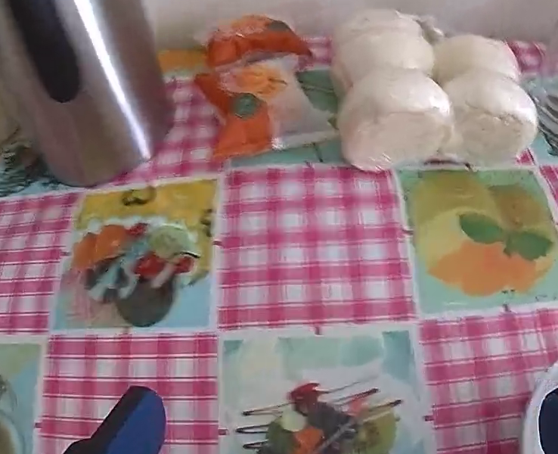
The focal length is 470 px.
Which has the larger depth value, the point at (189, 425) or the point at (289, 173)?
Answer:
point at (289, 173)
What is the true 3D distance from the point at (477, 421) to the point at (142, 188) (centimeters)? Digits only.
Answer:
28.9
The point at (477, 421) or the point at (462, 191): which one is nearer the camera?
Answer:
point at (477, 421)
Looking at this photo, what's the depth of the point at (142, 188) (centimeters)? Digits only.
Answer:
35.3
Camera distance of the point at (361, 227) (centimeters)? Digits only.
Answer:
31.2
